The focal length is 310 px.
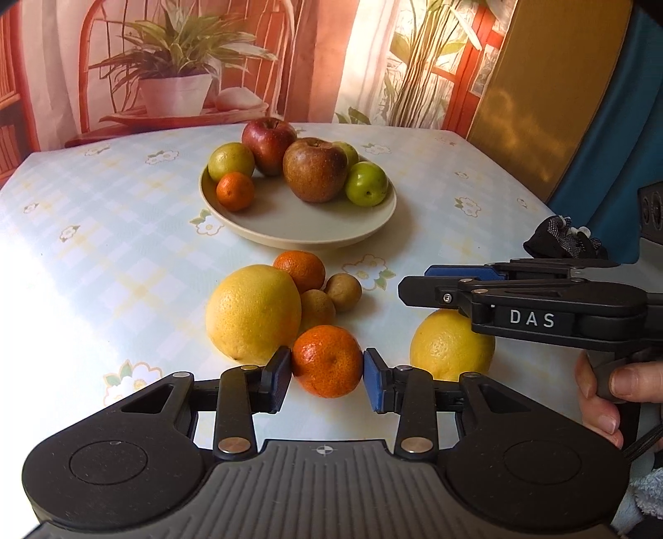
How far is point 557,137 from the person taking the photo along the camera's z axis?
1.951 ft

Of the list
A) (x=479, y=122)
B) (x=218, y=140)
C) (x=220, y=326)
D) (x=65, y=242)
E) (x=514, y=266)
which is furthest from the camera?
(x=479, y=122)

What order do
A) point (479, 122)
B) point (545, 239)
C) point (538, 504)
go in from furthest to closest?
1. point (479, 122)
2. point (545, 239)
3. point (538, 504)

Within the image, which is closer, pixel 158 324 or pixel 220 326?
pixel 220 326

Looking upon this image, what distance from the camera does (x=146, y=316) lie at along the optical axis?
0.646ft

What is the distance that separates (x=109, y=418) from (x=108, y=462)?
0.015 meters

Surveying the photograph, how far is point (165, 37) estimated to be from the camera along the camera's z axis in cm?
35.4

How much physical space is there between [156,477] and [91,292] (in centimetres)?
21.8

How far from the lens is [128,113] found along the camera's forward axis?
0.441m

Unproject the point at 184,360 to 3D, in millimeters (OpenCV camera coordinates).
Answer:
(-91, 51, 182)

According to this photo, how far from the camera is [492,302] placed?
122 mm

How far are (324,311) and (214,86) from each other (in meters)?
0.501

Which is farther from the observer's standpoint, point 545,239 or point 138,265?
point 545,239

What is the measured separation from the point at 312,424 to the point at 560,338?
0.462ft

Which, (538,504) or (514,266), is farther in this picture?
(514,266)

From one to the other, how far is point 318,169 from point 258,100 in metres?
0.372

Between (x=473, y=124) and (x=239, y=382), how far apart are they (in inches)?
33.62

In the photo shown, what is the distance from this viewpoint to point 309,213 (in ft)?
0.965

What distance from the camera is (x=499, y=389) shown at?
8.1cm

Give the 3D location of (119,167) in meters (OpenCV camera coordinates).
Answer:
(-0.263, -0.145, 0.315)

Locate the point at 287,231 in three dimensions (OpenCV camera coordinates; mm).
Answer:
(-33, -44, 273)

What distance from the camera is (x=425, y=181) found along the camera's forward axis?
1.282 feet

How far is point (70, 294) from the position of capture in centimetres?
19.1
